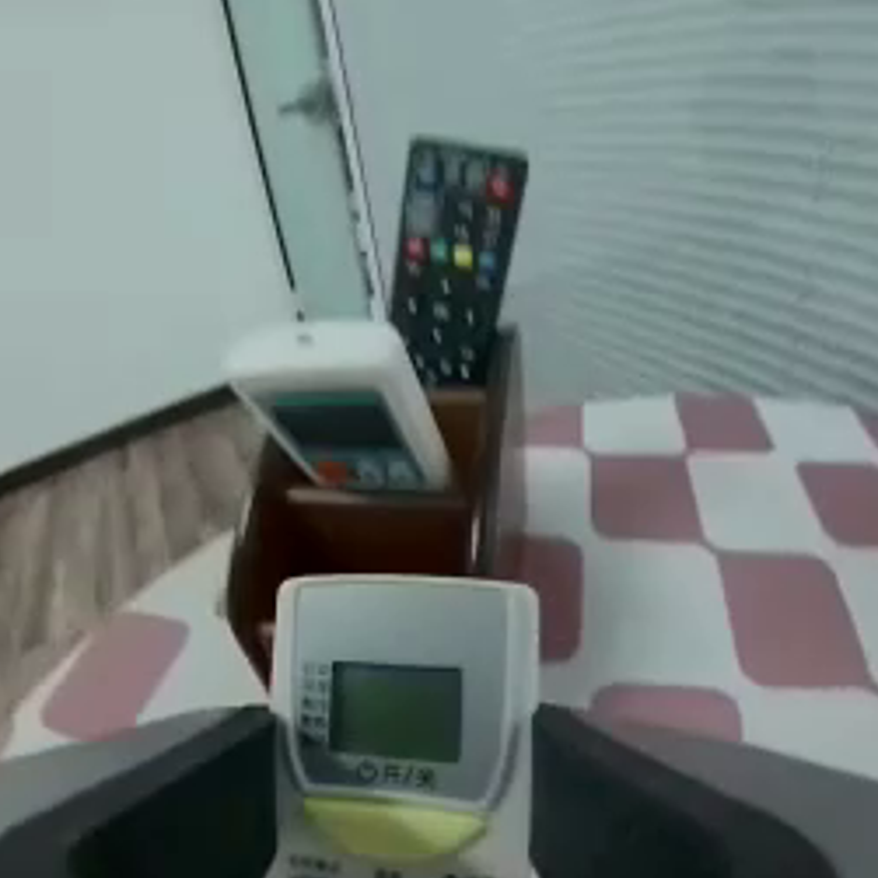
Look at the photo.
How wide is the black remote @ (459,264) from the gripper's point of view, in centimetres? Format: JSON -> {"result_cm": 4.7}
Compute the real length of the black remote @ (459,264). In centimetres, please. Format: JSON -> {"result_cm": 10.4}
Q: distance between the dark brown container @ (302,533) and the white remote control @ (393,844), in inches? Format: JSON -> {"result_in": 6.2}
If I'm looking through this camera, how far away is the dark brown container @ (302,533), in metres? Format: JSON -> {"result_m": 0.230}
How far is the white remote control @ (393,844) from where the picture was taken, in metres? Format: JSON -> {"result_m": 0.083}
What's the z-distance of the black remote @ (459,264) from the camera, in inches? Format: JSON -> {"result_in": 8.3}
